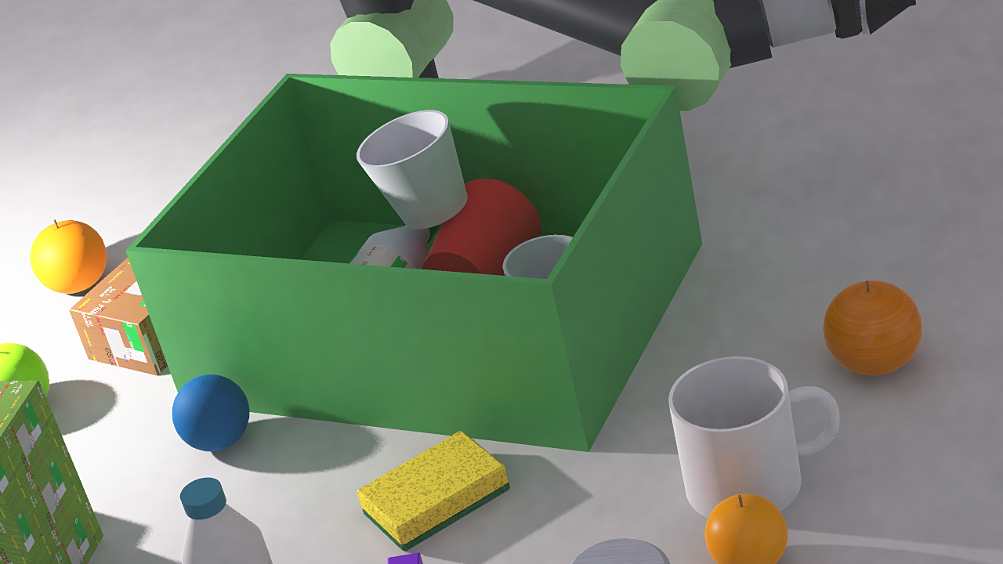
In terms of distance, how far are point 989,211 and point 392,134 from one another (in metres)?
0.548

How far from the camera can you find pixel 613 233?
5.341 feet

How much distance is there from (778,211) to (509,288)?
406 mm

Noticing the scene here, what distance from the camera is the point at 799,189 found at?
1.873 meters

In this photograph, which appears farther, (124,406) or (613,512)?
(124,406)

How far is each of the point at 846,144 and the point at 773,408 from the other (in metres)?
0.467

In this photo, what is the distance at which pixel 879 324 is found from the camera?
1576 millimetres

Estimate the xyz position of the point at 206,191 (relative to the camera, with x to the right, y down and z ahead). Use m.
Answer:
(-0.267, -0.082, 1.783)

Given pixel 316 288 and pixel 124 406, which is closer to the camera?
pixel 316 288

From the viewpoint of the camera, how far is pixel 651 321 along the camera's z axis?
1.724 metres

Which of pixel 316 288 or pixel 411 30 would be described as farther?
pixel 411 30

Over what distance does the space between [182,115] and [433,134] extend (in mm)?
539

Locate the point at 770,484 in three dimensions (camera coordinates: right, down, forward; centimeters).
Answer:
(20.4, 15.3, 149.2)

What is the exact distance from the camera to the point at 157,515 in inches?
65.28

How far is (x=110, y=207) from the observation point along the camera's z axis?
210.7 centimetres

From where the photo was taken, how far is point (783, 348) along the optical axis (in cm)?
167.6

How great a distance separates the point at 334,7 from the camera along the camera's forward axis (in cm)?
240.6
